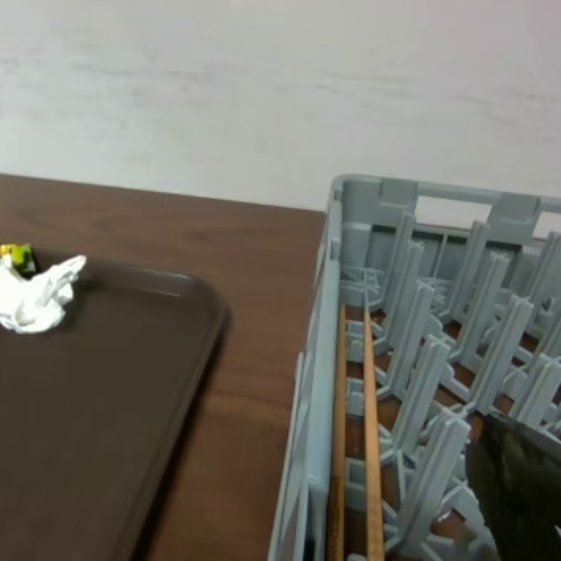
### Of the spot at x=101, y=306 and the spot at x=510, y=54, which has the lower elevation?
spot at x=101, y=306

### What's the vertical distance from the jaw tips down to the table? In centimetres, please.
16.6

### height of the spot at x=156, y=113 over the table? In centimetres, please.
9.4

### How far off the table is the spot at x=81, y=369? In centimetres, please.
0.0

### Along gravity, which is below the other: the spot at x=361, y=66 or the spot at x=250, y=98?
spot at x=250, y=98

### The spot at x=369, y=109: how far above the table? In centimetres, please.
11.9

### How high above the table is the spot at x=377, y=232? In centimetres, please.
5.2

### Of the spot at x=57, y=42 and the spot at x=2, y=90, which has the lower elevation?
spot at x=2, y=90

